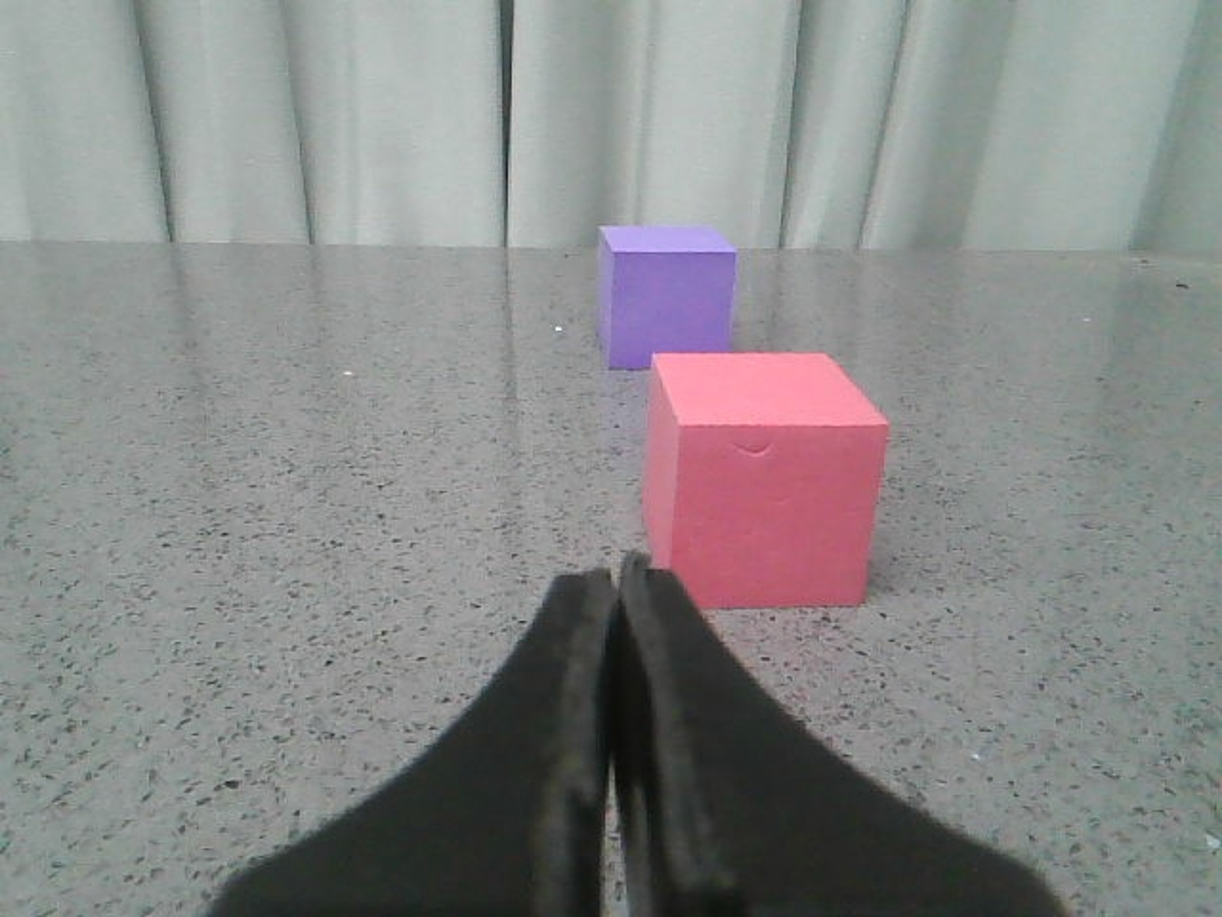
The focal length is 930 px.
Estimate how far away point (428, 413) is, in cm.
40.9
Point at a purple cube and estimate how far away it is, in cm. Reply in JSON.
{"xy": [663, 276], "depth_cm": 44.7}
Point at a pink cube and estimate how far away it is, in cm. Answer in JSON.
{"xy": [766, 444], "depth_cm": 25.6}
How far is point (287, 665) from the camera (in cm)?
24.9
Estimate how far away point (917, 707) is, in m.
0.241
